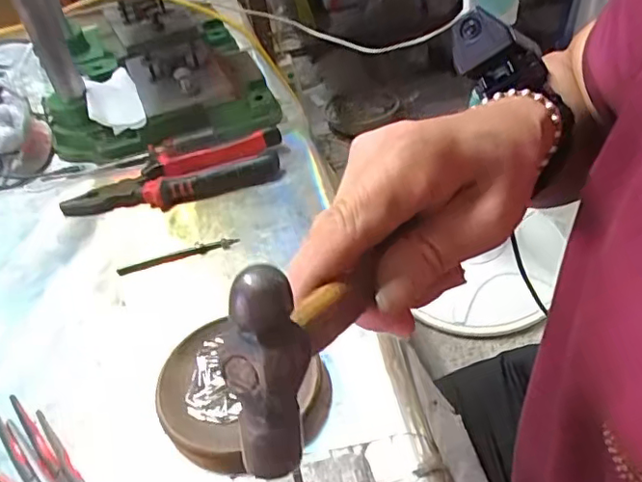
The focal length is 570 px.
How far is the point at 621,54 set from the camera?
0.297 meters

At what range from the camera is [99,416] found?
0.405 m

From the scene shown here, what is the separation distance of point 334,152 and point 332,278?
1.289m

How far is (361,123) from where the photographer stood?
1.604m

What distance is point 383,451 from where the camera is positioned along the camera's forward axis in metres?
0.370

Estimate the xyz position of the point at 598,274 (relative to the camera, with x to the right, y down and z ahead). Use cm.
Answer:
(13.7, 1.6, 28.3)

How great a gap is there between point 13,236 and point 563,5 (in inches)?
66.23

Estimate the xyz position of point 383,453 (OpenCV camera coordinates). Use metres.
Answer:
(0.040, 0.137, 0.369)

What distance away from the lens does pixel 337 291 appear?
7.48 inches

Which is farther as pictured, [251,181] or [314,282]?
[251,181]

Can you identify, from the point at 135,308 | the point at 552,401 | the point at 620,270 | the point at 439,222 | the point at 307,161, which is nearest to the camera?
the point at 439,222

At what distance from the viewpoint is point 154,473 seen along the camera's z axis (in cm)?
36.8

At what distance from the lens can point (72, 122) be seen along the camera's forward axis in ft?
2.124

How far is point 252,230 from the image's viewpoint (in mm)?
532

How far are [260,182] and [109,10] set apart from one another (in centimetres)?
43.4

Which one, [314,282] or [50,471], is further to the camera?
[50,471]

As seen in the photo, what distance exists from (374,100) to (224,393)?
1317 millimetres

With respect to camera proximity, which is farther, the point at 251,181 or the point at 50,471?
the point at 251,181

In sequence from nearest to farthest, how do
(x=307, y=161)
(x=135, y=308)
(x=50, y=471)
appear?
(x=50, y=471) → (x=135, y=308) → (x=307, y=161)

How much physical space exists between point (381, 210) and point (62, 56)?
55.9 centimetres

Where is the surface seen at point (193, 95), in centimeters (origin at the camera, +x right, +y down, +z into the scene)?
(-14.2, -16.1, 63.7)

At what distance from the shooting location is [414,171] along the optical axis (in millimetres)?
198

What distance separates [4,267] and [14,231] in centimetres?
4.2
